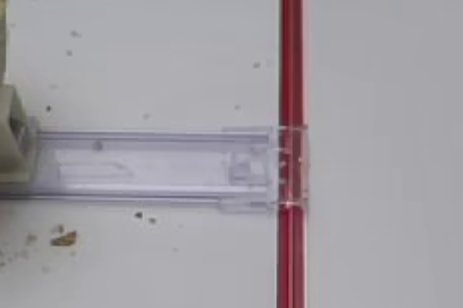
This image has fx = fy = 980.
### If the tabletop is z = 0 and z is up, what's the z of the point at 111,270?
It's 0 mm up.

